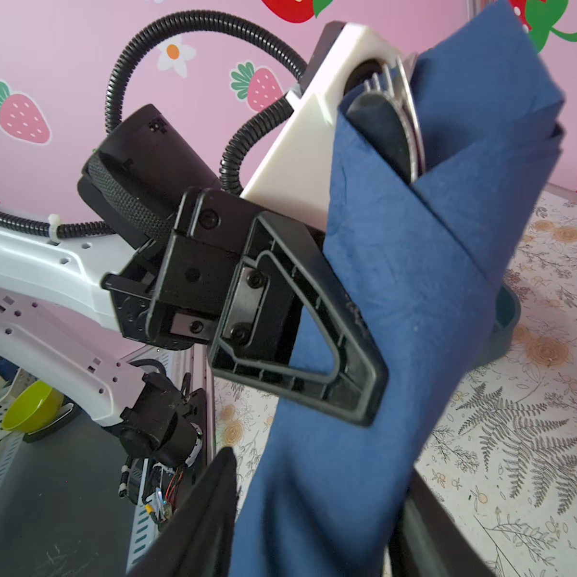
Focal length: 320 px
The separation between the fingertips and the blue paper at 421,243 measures 6.8cm.
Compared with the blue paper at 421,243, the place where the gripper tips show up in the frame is lower.
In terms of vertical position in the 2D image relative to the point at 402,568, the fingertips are further up.
